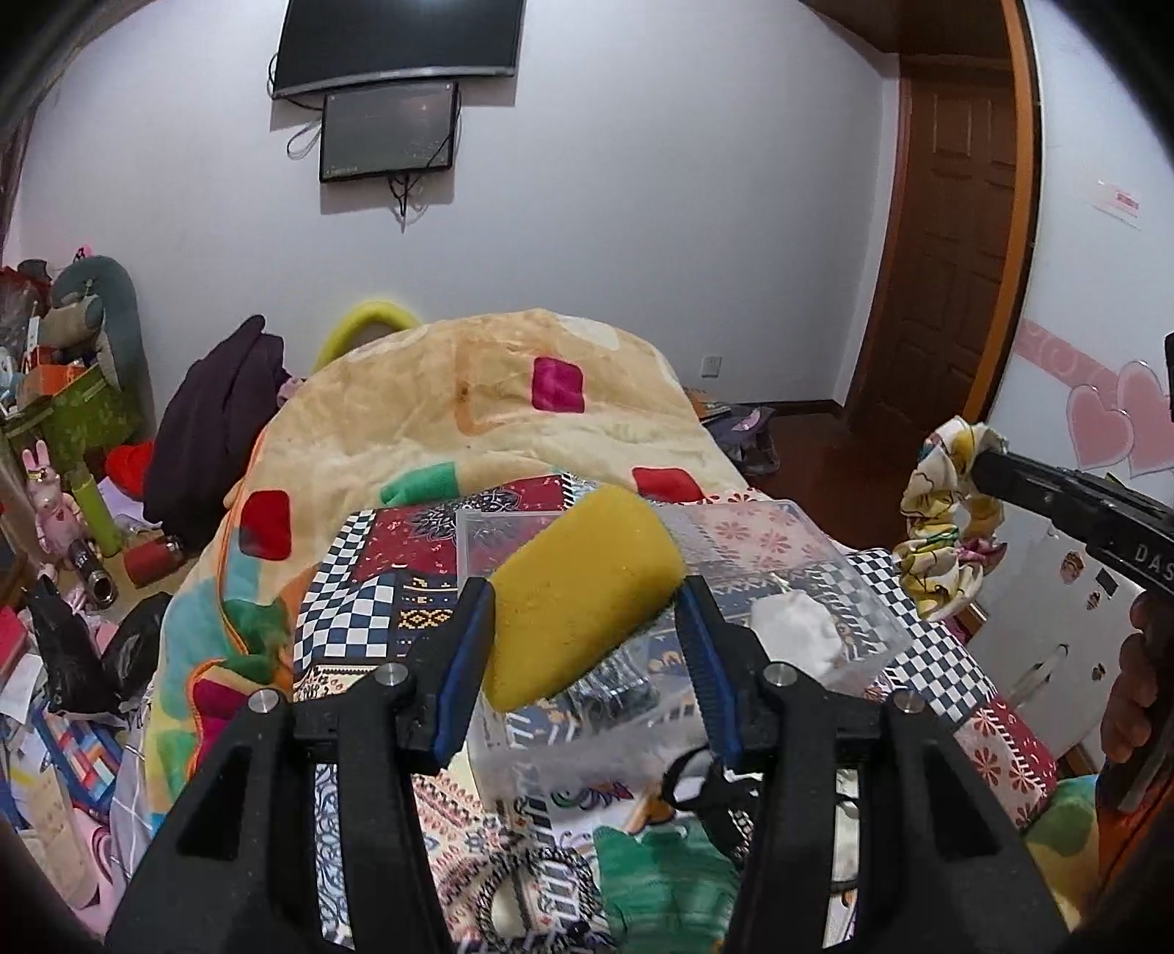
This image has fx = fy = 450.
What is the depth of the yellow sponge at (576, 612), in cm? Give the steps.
Real size ≈ 3.7 cm
Endpoints: (523, 547), (609, 652)
Apparent size = √((609 - 523)² + (652 - 547)²) = 136 px
Depth = focal length · real size / apparent size = 450 · 3.7 / 136 = 12.2 cm
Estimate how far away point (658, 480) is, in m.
0.583
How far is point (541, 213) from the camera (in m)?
1.256
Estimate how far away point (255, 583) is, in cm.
41.8
